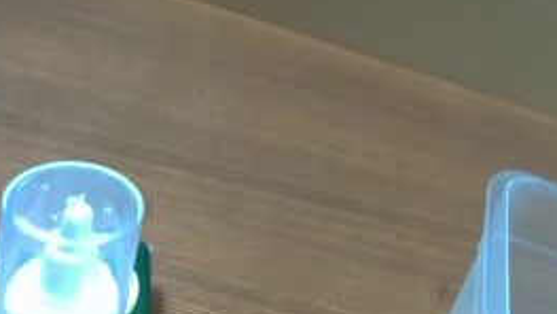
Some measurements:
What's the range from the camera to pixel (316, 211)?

16.2in

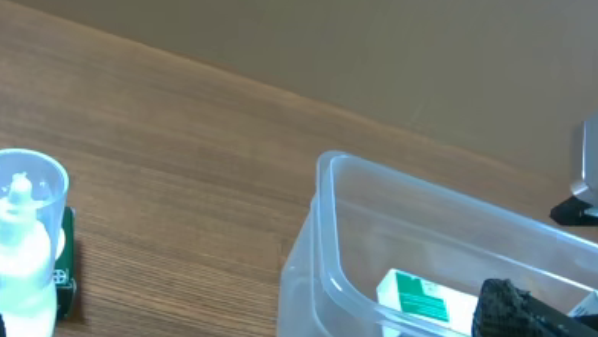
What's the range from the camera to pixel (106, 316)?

10.8in

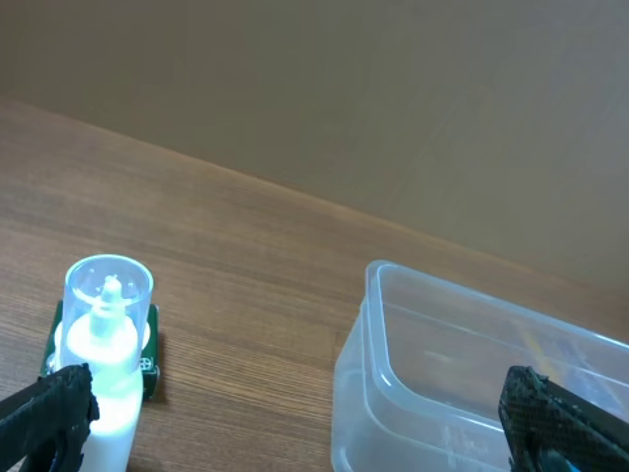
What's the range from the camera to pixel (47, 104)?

22.2in

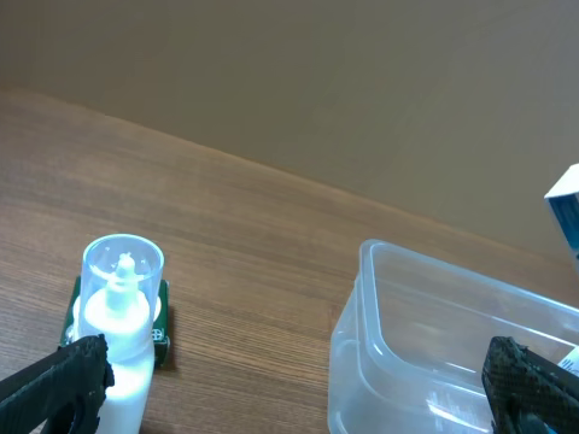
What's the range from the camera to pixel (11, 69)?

22.5in

